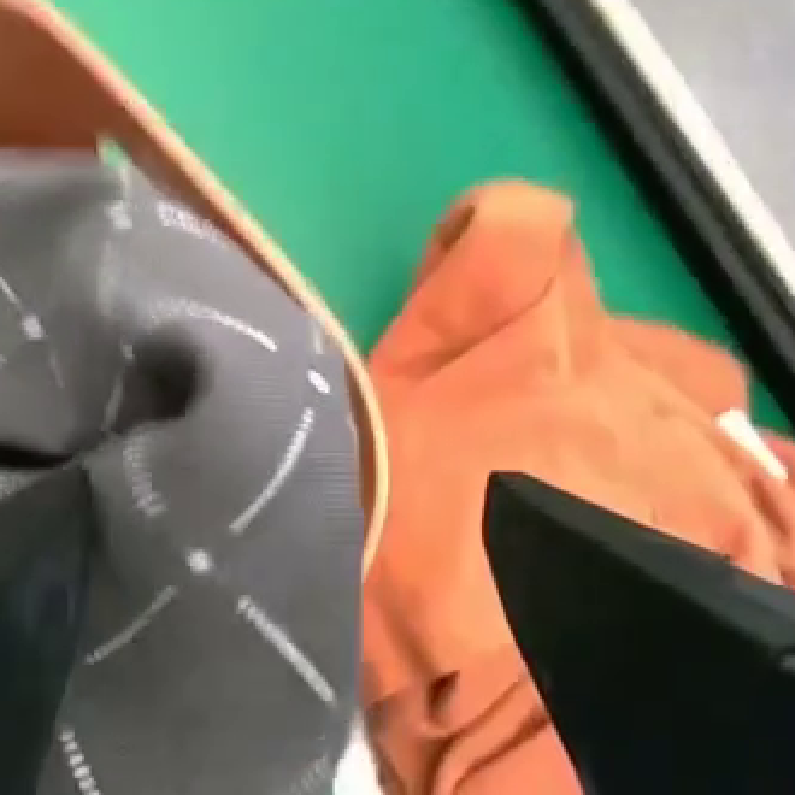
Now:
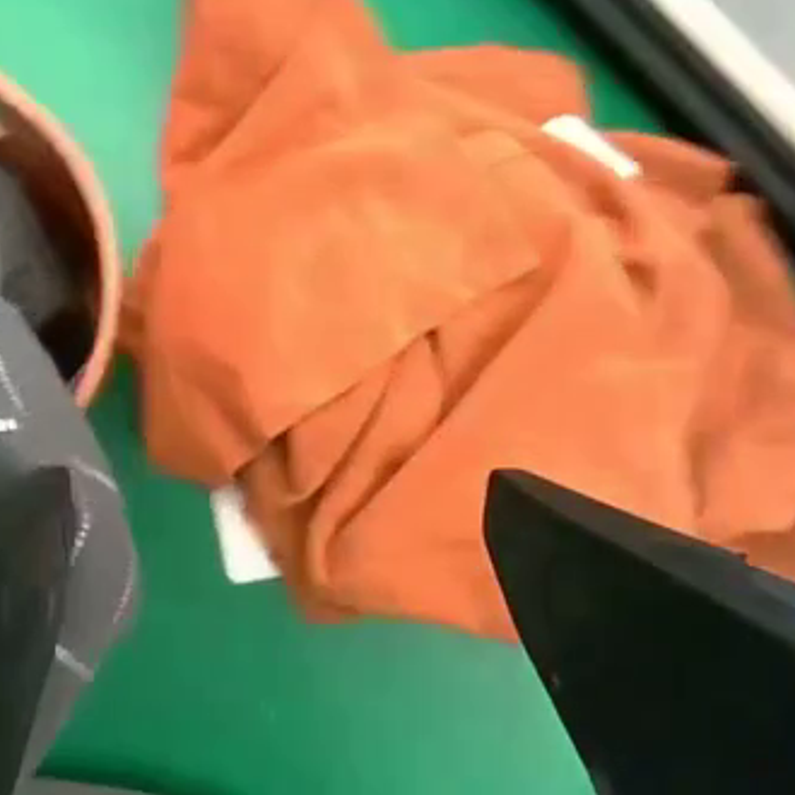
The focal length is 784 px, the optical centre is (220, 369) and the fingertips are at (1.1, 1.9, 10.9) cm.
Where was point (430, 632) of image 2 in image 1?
out of view
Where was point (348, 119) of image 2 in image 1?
[560, 377]
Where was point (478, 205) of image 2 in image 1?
[664, 482]
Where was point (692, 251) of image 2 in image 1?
out of view
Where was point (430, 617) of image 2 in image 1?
out of view
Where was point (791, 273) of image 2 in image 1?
out of view
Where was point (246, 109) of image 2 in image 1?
[471, 346]
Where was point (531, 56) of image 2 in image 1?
[704, 344]
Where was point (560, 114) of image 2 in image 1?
[728, 408]
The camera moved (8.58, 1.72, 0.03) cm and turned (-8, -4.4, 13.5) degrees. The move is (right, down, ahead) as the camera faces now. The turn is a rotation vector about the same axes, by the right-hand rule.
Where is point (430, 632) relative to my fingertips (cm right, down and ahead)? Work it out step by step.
Same point in image 1: out of view, so can't triangulate
Estimated depth ≈ 28.1 cm
Right of the camera = (x − centre x) × depth / focal length = (430 − 220) × 28.1 / 784 = 7.5 cm
Down from the camera = (y − centre y) × depth / focal length = (632 − 369) × 28.1 / 784 = 9.4 cm
From the fingertips = (right, down, depth) − fingertips = (7.5, 9.4, 28.1) − (1.1, 1.9, 10.9) = (6.4, 7.5, 17.2) cm
Between the fingers? no
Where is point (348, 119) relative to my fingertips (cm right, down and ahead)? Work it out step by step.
Same point in image 1: (560, 377)
Lens distortion: small
Without the rotation = (560, 377) rotated by (8, 4.4, -13.5) degrees = (619, 174)
Disparity in x = 619 − 348 = 271 px
Pixels from centre = 619 − 220 = 399 px
Depth = (focal length × move right − pixels from centre × move ahead) / disparity = (784 × 8.58 − 399 × 0.03) / 271 = (6726.72 − 11.97) / 271 = 6714.75 / 271 = 24.8 cm
Right of the camera = (x − centre x) × depth / focal length = (348 − 220) × 24.8 / 784 = 4.0 cm
Down from the camera = (y − centre y) × depth / focal length = (119 − 369) × 24.8 / 784 = -7.9 cm
From the fingertips = (right, down, depth) − fingertips = (4.0, -7.9, 24.8) − (1.1, 1.9, 10.9) = (2.9, -9.8, 13.9) cm
Between the fingers? no
